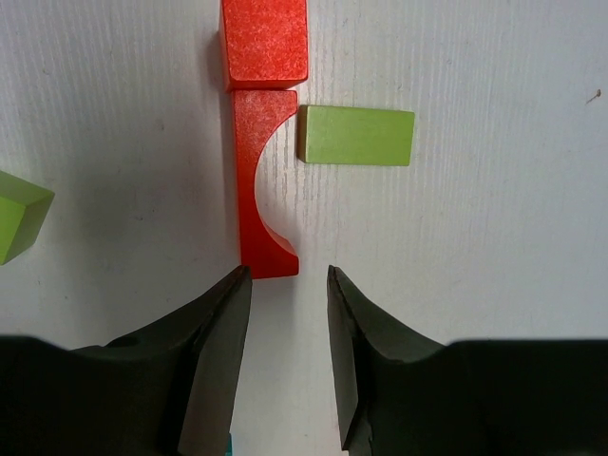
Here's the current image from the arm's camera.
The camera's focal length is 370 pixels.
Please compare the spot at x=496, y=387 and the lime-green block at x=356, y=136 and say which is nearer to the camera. spot at x=496, y=387
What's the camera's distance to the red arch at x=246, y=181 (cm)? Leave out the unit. 14.5
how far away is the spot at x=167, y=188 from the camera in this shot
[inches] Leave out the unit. 6.4
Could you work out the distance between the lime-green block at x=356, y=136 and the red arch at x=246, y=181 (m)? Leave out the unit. 0.053
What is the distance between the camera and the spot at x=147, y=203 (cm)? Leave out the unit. 16.2
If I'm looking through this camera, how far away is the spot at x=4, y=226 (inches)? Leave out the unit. 5.1
